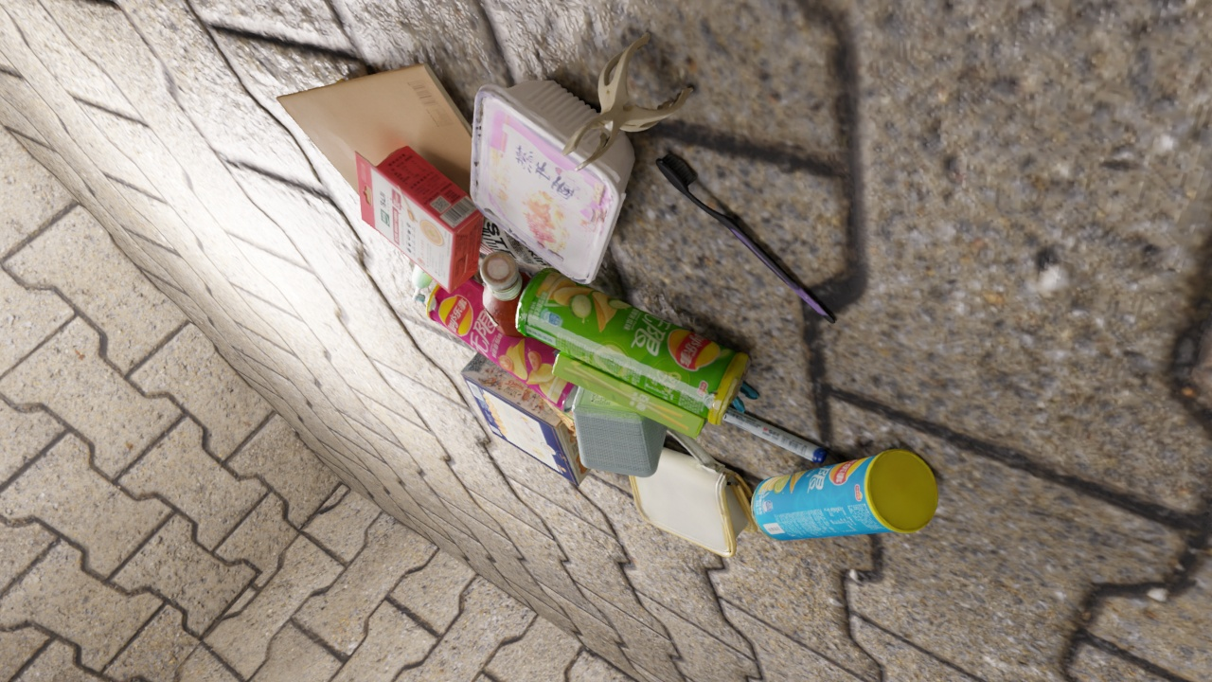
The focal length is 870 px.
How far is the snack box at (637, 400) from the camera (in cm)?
86.5
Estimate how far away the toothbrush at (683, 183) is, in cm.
66.1
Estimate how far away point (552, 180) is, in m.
0.679
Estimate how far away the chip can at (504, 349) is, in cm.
102.5
